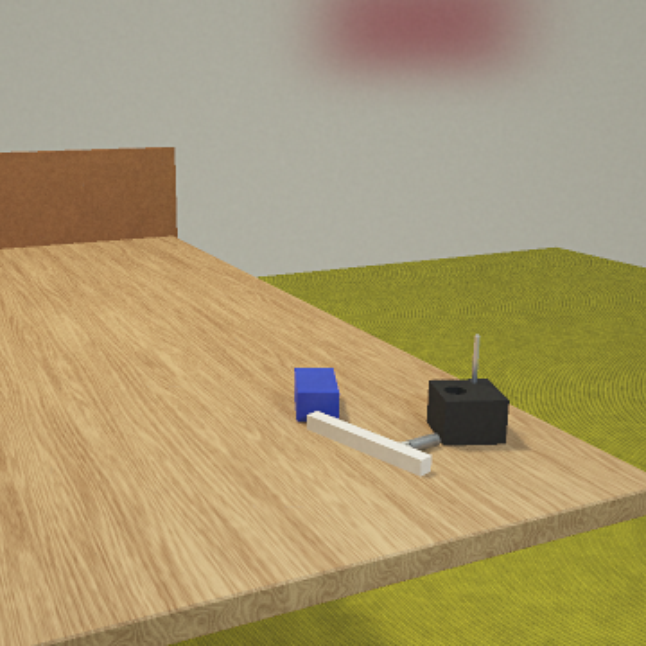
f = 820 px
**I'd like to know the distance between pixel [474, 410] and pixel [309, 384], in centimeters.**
19.1 centimeters

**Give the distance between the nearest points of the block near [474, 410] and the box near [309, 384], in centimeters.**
10.1 centimeters

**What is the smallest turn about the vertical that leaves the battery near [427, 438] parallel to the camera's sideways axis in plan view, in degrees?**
36°

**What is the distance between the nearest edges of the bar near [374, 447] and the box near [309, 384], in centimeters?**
0.8 centimeters

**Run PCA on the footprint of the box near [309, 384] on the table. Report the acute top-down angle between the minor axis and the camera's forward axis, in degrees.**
86°

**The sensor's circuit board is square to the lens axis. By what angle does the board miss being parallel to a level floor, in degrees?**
74°

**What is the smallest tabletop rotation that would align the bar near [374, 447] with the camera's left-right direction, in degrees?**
44°

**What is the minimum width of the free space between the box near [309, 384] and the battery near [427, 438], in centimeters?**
9.8 centimeters

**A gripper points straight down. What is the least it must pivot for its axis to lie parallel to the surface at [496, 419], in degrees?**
0°

